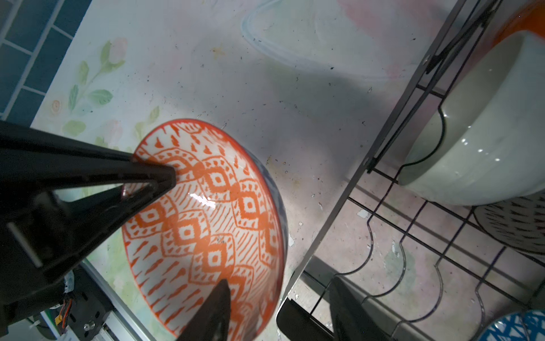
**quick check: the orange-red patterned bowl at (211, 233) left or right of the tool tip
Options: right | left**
left

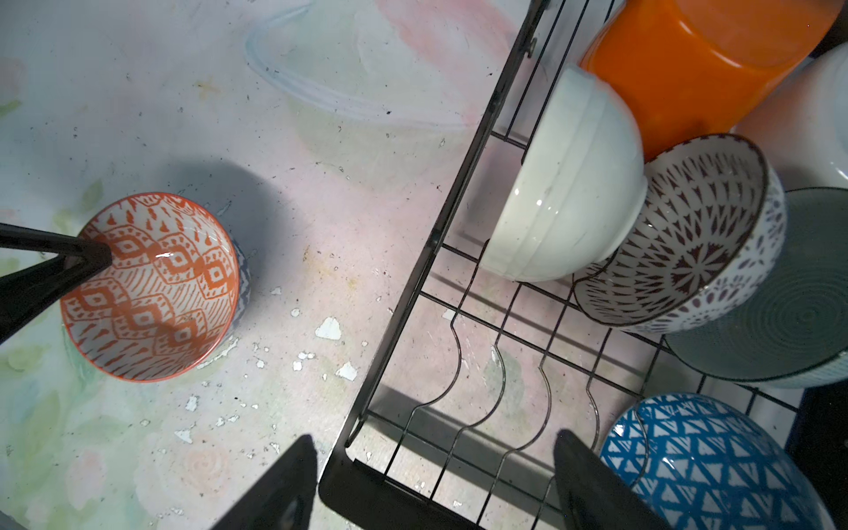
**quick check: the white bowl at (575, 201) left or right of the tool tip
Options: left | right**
right

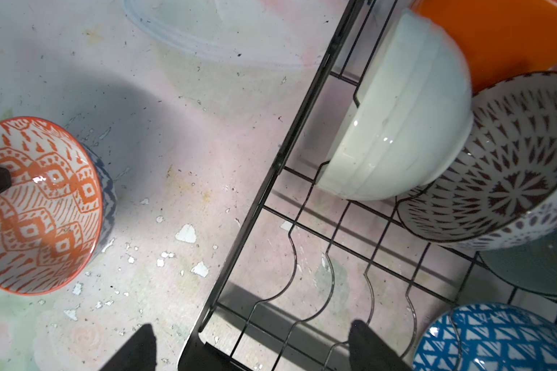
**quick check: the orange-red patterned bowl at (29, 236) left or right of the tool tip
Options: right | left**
left

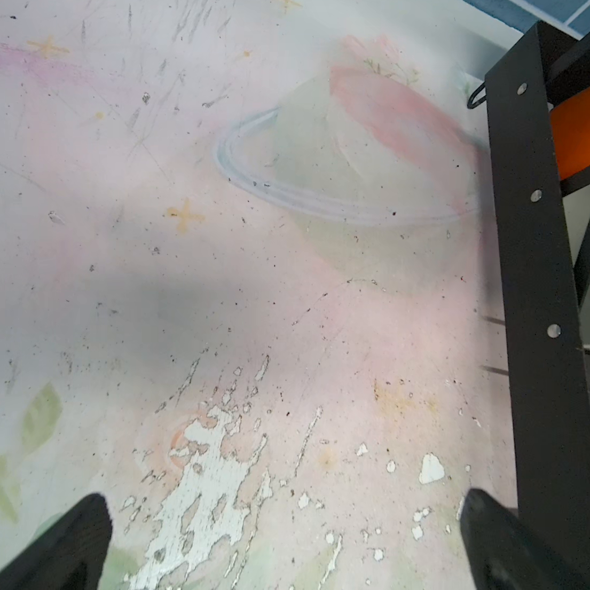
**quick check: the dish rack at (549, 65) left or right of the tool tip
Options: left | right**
right

